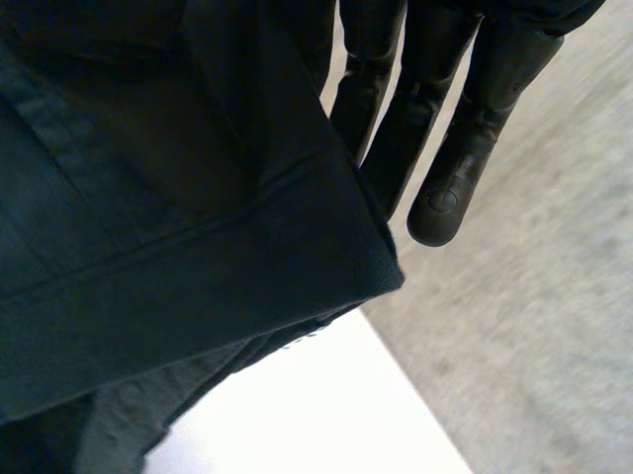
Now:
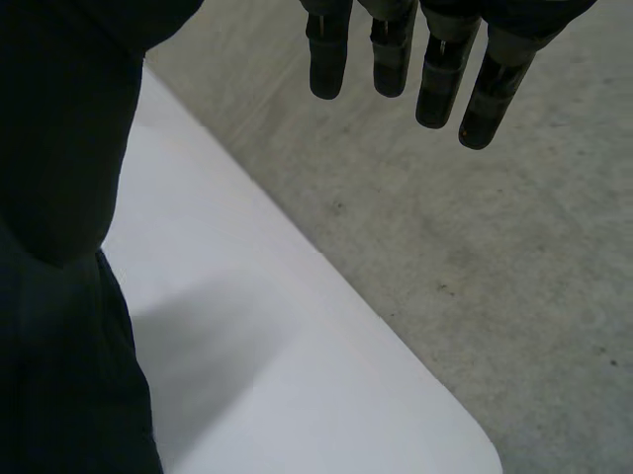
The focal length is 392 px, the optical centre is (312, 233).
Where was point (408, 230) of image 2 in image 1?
[511, 404]
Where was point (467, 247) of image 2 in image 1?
[573, 435]
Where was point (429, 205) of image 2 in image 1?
[533, 385]
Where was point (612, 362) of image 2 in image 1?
out of view
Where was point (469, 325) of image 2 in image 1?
out of view
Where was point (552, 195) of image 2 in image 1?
out of view
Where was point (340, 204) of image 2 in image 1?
[447, 365]
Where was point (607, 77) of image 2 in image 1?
out of view
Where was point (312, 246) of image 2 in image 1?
[418, 397]
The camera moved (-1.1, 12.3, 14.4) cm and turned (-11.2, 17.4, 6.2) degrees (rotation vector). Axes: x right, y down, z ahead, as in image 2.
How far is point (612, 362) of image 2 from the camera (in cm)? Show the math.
Match in image 1: out of view, so can't triangulate
Estimated depth ~ 54.2 cm
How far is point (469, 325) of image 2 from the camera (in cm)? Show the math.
Match in image 1: out of view, so can't triangulate
Estimated depth ~ 59.3 cm
